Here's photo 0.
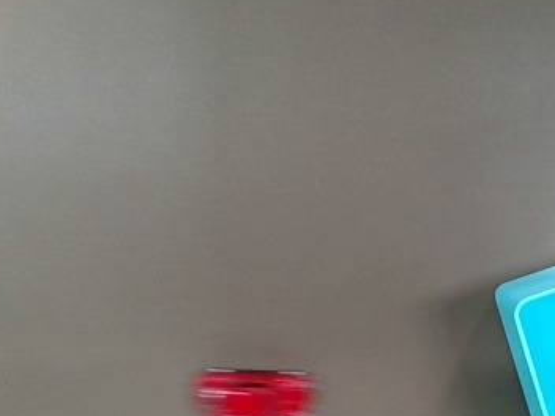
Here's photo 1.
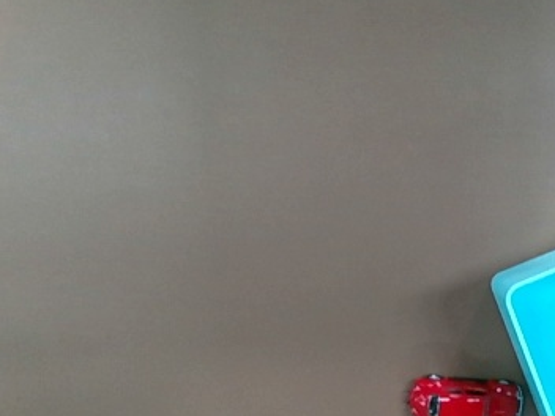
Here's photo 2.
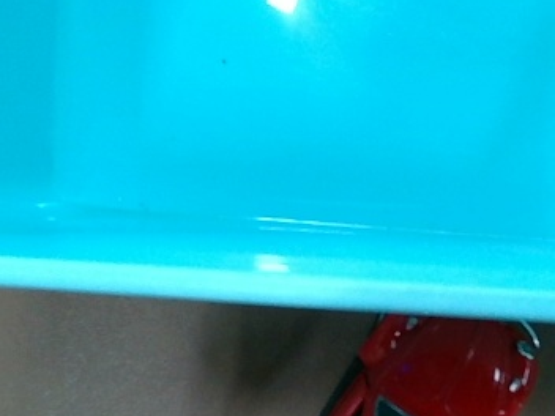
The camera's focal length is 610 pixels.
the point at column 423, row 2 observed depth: 7.2 inches
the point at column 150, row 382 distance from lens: 7.5 inches
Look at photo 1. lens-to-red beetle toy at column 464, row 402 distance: 21.3 inches
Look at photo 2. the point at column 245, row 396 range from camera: 7.4 inches
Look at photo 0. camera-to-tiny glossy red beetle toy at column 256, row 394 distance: 22.2 inches
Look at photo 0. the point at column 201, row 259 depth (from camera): 22.9 inches
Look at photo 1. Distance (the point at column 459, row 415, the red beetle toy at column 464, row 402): 0.5 inches
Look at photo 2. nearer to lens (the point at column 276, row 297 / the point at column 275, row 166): the point at column 276, row 297
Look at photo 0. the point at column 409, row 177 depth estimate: 22.0 inches
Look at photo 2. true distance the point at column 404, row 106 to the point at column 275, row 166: 1.7 inches
